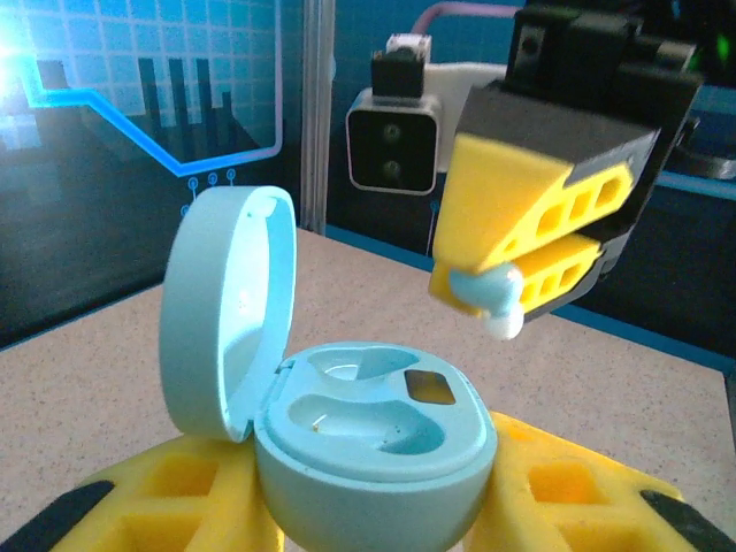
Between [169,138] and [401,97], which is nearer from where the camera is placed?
[401,97]

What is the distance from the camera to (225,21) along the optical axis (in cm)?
63.0

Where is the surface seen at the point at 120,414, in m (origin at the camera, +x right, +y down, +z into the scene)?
(-0.238, 0.134, 0.426)

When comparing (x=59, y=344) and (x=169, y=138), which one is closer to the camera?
(x=59, y=344)

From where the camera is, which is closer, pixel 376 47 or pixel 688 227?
pixel 688 227

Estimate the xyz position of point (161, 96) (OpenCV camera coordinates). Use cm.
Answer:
(-27.3, -23.7, 58.7)

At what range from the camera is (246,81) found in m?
0.69

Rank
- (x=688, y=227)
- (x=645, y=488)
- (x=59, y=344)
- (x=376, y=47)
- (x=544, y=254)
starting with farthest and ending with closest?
(x=376, y=47)
(x=688, y=227)
(x=59, y=344)
(x=544, y=254)
(x=645, y=488)

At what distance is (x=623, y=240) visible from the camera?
16.2 centimetres

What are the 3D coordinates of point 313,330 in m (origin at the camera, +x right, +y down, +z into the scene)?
(-0.070, 0.071, 0.573)

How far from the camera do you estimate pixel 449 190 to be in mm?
126

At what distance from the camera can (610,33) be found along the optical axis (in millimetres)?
137

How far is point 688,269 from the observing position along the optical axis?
59.6 centimetres

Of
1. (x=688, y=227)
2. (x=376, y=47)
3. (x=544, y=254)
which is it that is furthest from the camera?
(x=376, y=47)

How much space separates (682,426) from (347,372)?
20.49 inches

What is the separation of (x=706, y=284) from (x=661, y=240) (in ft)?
0.26

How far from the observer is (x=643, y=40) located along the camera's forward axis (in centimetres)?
14.2

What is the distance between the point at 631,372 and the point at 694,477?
0.15 metres

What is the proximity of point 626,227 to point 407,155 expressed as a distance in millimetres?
96

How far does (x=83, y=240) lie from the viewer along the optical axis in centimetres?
56.0

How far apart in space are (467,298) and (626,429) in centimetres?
43.6

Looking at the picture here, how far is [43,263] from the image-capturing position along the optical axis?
529 mm

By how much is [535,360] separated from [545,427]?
0.11 meters
